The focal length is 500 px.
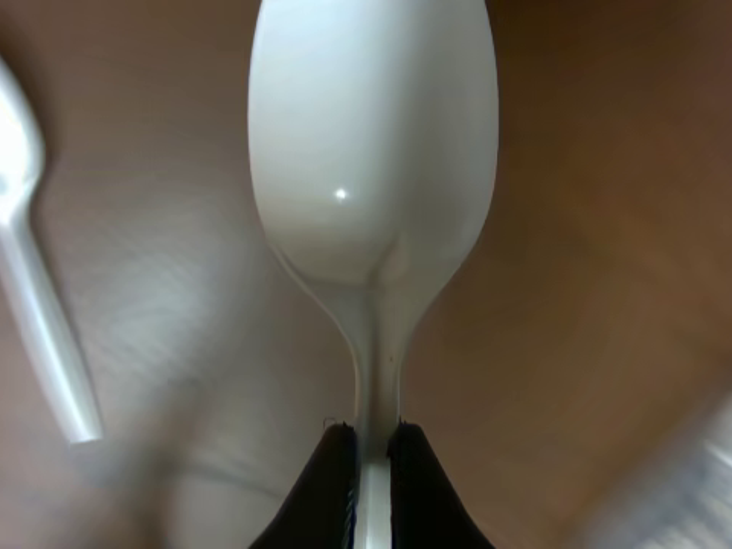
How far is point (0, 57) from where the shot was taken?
0.177 meters

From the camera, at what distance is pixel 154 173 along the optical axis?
19.4 cm

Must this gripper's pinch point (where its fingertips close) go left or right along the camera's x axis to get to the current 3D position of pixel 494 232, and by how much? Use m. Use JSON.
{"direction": "right", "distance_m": 0.056}

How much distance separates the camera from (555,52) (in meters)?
0.194

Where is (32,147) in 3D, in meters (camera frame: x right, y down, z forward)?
(-0.124, -0.048, 0.183)

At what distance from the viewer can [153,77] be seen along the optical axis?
18.4cm

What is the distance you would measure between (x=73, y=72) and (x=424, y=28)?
0.130 m

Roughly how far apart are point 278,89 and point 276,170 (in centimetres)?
2.3

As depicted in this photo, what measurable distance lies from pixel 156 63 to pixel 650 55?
19.3 cm

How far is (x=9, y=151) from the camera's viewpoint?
0.180m

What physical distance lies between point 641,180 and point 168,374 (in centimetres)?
22.4

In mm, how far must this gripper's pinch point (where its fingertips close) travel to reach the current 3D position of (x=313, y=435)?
148

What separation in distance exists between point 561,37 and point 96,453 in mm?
269

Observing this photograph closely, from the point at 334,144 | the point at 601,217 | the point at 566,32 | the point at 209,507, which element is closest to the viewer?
the point at 334,144

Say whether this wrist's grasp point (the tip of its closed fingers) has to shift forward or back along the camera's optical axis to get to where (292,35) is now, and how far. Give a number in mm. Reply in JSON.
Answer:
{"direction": "forward", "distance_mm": 47}

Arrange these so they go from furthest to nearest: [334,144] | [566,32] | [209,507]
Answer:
[209,507], [566,32], [334,144]

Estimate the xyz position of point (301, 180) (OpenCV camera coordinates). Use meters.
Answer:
(-0.020, -0.028, 0.151)

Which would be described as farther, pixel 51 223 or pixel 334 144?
pixel 51 223

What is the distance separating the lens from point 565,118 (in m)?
0.202

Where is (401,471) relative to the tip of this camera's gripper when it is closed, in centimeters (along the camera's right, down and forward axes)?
(0.6, -0.5, -2.3)

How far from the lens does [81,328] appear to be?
209mm

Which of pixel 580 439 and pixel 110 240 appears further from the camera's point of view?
pixel 580 439

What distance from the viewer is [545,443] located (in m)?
0.249

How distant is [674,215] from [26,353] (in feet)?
0.949

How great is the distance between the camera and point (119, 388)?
8.62 inches

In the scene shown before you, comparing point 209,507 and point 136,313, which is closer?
point 136,313

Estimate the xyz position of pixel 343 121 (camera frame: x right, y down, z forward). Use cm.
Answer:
(-0.7, -4.5, 14.7)
